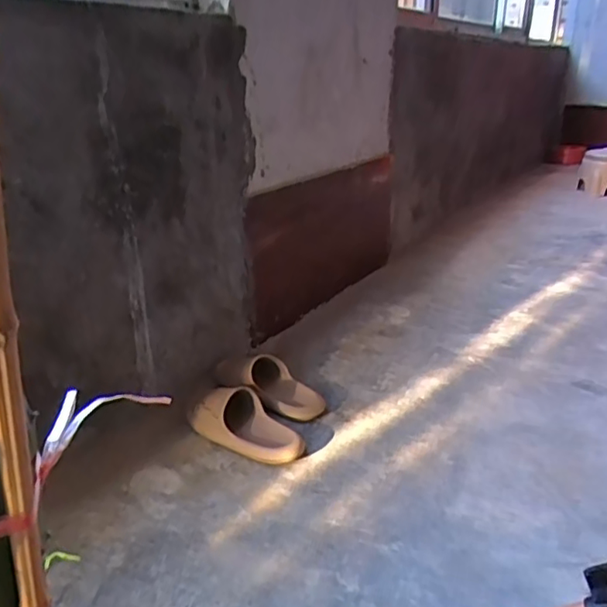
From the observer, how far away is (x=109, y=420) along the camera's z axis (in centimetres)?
104.1

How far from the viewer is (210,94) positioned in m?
1.02

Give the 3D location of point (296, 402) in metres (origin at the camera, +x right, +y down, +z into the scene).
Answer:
(-0.014, 0.204, 1.172)

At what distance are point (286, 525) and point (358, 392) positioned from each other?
1.289ft

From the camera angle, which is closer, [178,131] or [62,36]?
[62,36]

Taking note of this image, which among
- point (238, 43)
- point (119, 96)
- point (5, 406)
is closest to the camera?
point (5, 406)

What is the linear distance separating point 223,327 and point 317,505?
0.47 meters

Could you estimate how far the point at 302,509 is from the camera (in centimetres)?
93.1

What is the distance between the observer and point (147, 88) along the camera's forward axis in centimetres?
93.1

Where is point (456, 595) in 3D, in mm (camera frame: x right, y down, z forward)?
(209, 400, 782)

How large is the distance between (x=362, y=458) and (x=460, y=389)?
33.4 cm

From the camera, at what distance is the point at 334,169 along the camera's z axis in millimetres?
1555

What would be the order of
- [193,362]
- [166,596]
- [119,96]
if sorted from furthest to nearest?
[193,362] > [119,96] > [166,596]

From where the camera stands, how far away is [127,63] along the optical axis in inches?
34.92

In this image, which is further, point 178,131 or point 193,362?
point 193,362

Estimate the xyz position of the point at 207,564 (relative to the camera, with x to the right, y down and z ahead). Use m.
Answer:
(-0.140, 0.379, 0.829)

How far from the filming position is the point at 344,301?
1.61 m

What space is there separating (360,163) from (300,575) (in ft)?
3.68

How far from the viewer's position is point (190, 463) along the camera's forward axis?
3.385ft

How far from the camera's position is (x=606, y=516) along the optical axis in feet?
2.98

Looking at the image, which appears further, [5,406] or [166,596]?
[166,596]

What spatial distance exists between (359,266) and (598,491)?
3.659 feet

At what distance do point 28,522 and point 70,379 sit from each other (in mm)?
728
